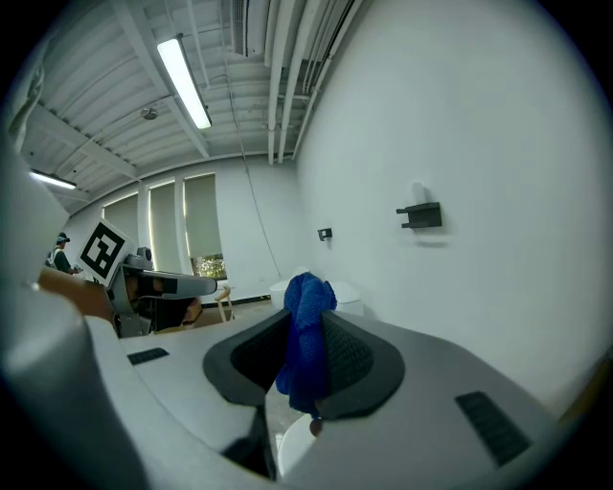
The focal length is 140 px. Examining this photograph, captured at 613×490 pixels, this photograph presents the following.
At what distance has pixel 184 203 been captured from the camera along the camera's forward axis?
7.198ft

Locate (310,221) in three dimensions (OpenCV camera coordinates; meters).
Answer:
(0.047, -0.315, 2.154)

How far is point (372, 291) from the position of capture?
3.207 feet

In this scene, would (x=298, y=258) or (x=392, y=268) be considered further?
(x=298, y=258)

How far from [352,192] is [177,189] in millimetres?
3076

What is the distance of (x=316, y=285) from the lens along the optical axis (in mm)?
112

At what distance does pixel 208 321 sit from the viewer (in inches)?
42.13

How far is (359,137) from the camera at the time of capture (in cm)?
79.2

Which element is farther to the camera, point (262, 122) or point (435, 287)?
point (262, 122)

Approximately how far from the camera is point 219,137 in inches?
71.77

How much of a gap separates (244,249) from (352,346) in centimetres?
257.2

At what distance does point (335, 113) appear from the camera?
0.954 m

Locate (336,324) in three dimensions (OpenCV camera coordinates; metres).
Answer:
(0.019, 0.053, 0.085)

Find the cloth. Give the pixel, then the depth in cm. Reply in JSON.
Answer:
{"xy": [306, 337], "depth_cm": 9.5}

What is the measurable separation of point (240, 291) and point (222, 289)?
33.7cm

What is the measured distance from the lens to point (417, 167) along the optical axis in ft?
1.636

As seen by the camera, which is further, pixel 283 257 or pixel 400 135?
pixel 283 257

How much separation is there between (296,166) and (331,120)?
4.976ft
